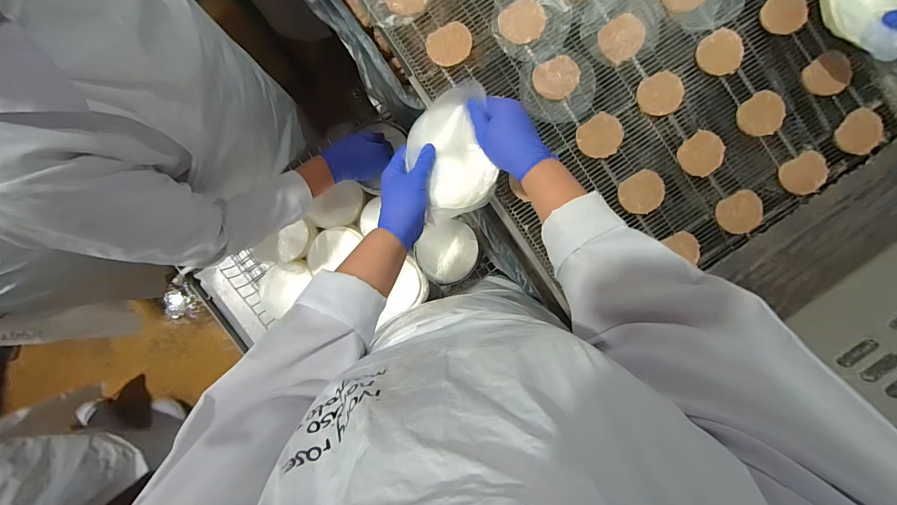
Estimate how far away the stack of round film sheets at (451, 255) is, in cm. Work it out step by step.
Edge pixels: (449, 219), (449, 284)
Actual span ~ 13.7 cm
Span in pixels = 284 - 219 = 65 px
Focal length ~ 380 px
Distance from the camera = focal length * actual span / span in pixels = 380 * 13.7 / 65 = 80.1 cm
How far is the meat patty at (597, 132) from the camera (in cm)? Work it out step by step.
Edge pixels: (575, 135), (624, 135)
Actual span ~ 7.7 cm
Span in pixels = 624 - 575 = 49 px
Distance from the camera = focal length * actual span / span in pixels = 380 * 7.7 / 49 = 59.7 cm
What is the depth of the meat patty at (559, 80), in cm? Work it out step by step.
Edge pixels: (531, 77), (580, 77)
Actual span ~ 7.6 cm
Span in pixels = 580 - 531 = 49 px
Distance from the camera = focal length * actual span / span in pixels = 380 * 7.6 / 49 = 58.9 cm
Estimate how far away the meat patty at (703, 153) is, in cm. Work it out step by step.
Edge pixels: (682, 169), (721, 139)
Actual span ~ 7.8 cm
Span in pixels = sqrt((721 - 682)**2 + (169 - 139)**2) = 49 px
Distance from the camera = focal length * actual span / span in pixels = 380 * 7.8 / 49 = 60.5 cm
